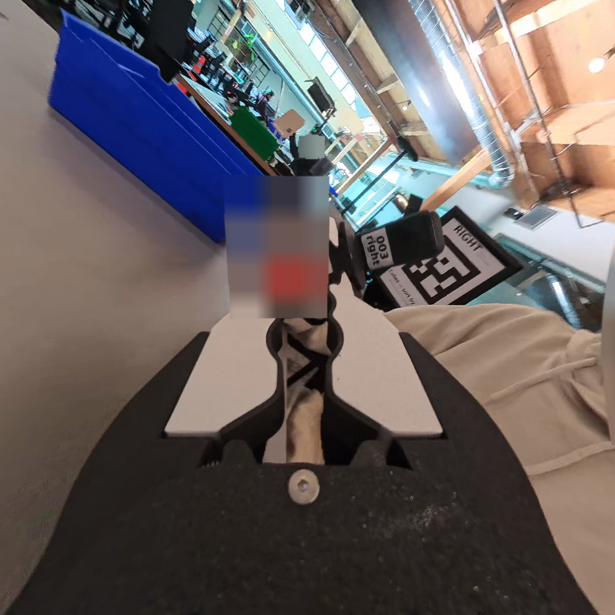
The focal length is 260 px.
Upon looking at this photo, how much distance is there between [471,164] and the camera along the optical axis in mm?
3667

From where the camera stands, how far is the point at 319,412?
461 mm

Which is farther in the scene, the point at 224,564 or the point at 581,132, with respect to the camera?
the point at 581,132

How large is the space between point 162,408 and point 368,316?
75 mm

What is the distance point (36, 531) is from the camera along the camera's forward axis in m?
0.119

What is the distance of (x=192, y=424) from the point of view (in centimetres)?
6.4

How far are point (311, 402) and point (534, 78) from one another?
15.499 feet

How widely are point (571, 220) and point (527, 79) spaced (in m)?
1.966

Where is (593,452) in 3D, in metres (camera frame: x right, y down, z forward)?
(0.270, 0.137, 0.243)

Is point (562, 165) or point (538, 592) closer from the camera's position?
point (538, 592)

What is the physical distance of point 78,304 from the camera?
19.8cm

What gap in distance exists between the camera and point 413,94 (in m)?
3.491

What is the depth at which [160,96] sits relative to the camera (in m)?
0.476

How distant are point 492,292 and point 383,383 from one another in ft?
16.351

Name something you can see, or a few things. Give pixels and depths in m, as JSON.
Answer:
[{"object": "cream sleeve", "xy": [499, 366], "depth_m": 0.344}]

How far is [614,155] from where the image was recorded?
2.884 meters

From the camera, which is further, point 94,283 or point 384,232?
point 384,232

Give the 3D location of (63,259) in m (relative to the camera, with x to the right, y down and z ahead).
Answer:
(-0.201, -0.039, 0.212)
